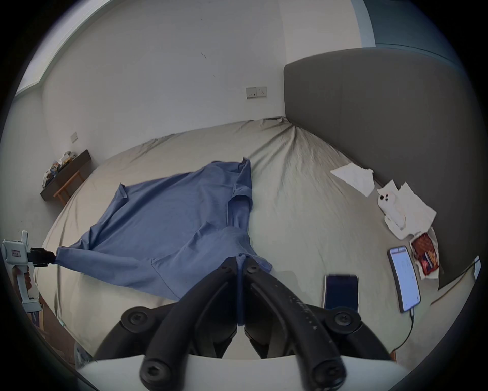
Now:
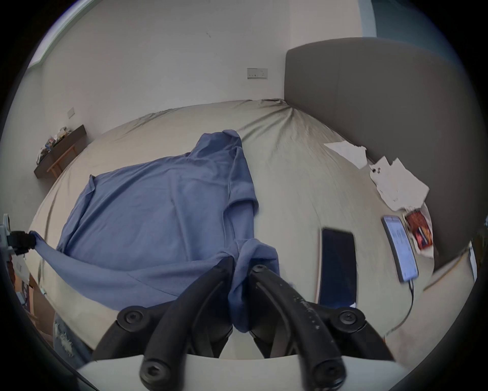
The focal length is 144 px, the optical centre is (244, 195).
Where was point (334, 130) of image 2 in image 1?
[339, 151]
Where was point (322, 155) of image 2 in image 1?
[328, 187]
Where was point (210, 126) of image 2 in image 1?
[214, 158]
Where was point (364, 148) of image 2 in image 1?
[371, 171]
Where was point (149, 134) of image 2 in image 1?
[153, 166]
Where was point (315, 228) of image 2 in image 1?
[321, 275]
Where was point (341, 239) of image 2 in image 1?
[345, 283]
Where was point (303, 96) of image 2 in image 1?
[304, 114]
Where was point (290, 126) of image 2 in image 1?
[294, 153]
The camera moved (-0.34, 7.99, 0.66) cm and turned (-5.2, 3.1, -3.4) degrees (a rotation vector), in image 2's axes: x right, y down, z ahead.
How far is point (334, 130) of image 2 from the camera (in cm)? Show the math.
Same point in image 1: (339, 151)
Lens distortion: too large to triangulate
Estimated depth ~ 57.2 cm
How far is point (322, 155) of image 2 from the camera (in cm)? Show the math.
Same point in image 1: (328, 187)
Lens distortion: too large to triangulate
Estimated depth ~ 40.7 cm
